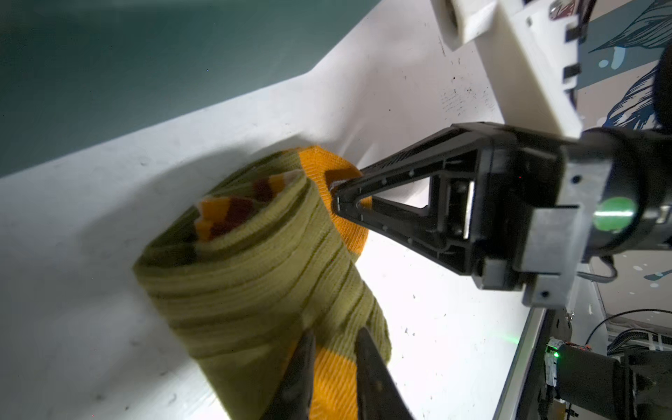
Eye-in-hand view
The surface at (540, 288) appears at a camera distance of 9.4 cm.
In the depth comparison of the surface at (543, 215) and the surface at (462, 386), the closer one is the surface at (543, 215).
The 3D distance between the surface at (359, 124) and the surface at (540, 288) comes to 13.2 cm.
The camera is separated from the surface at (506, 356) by 27.2 cm.
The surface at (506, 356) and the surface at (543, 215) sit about 27.5 cm from each other.
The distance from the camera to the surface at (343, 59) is 16.7 cm.
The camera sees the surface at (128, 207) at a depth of 9.6 cm.
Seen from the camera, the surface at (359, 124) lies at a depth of 17.0 cm.
